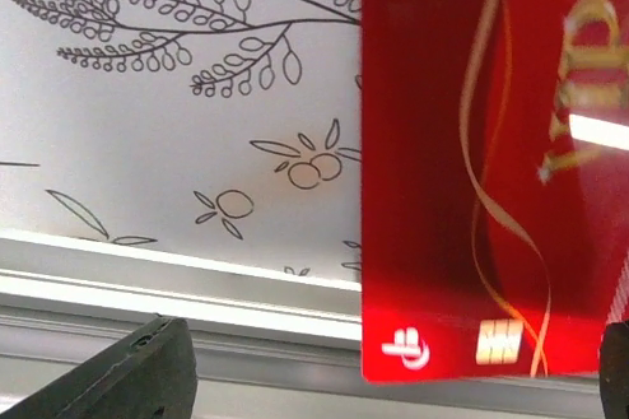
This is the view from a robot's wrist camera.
### In this wrist-cam shot, is the red card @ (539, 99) right of the fingers? Yes or no?
yes

### How far is the red card from the tool's pointing line, up or down, in the wrist camera image?
up 1.7 inches

### How far ahead of the fingertips, in the direction they point, is the red card?
0.3 inches

